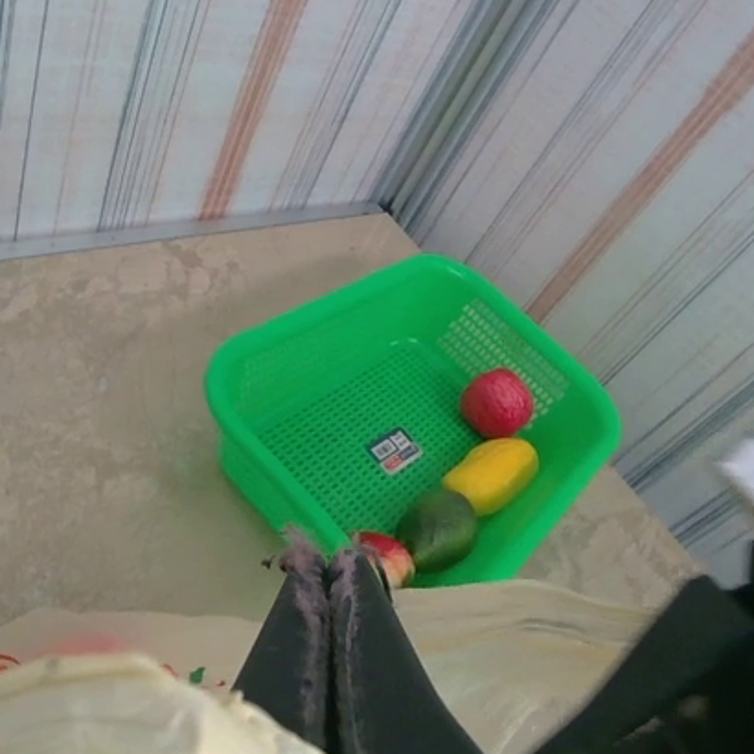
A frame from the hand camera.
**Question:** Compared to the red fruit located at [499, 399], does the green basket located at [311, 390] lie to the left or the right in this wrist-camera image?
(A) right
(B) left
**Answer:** (B)

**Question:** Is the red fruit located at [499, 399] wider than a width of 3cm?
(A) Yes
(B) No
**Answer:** (A)

